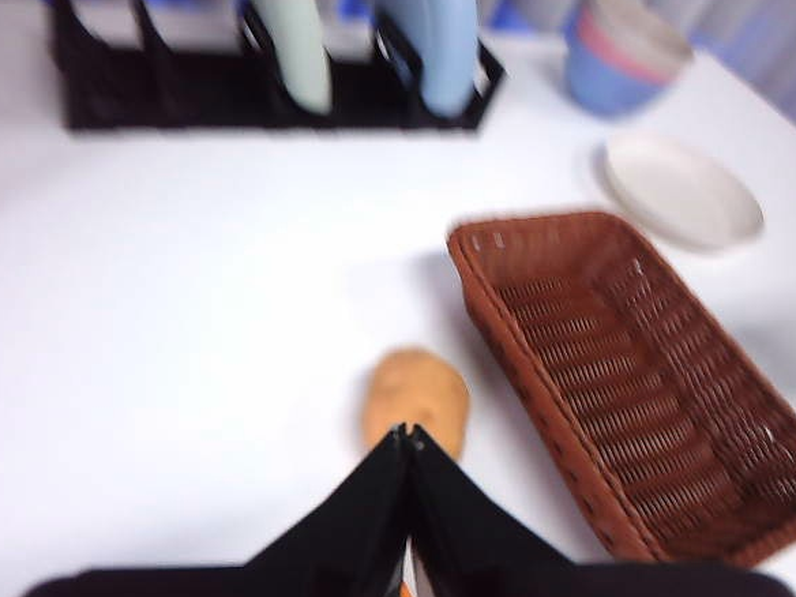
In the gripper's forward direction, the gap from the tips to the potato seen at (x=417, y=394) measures 201 millimeters.
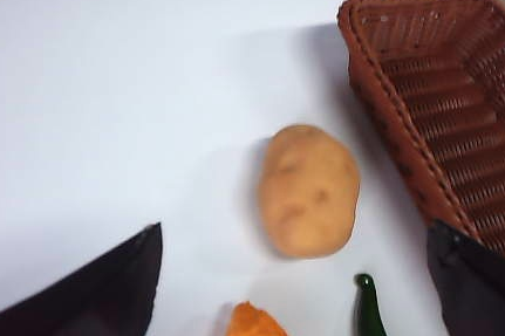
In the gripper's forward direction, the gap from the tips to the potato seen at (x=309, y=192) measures 168 millimeters.
